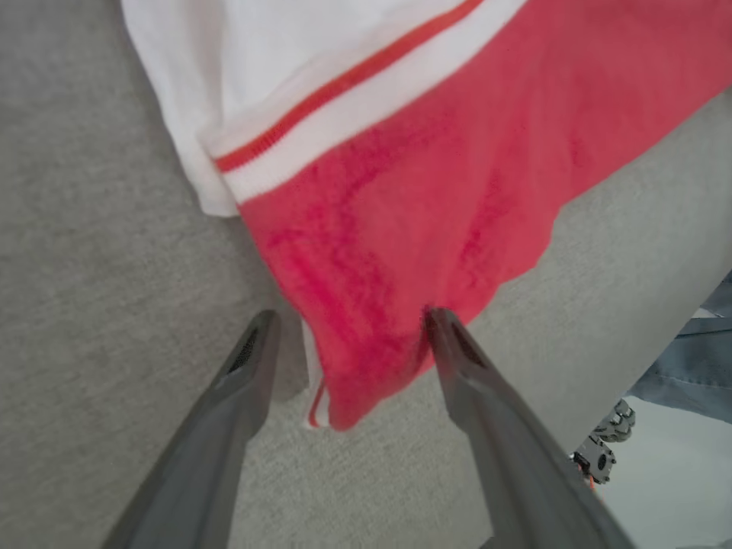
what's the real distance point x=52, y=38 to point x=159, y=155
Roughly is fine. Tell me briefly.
My estimate is 4 cm.
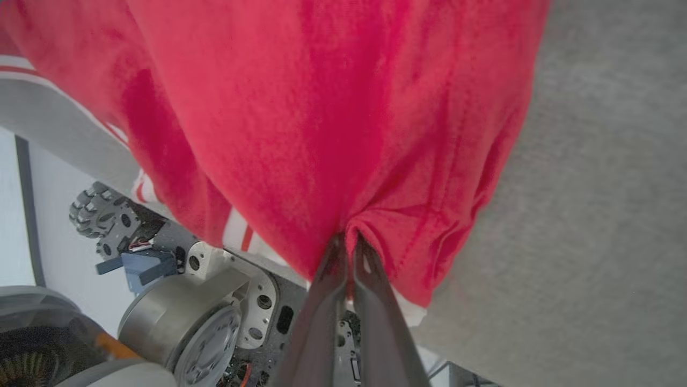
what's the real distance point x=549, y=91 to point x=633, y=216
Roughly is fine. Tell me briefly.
My estimate is 5 cm.
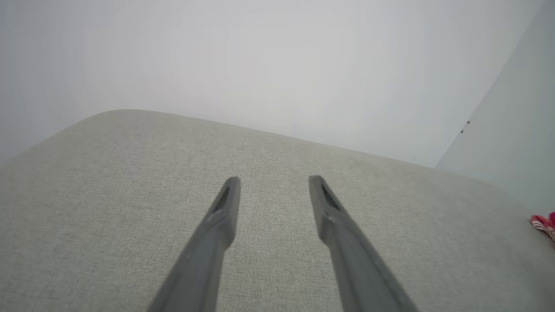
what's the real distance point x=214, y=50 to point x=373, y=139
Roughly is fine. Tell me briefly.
My estimate is 58 cm.
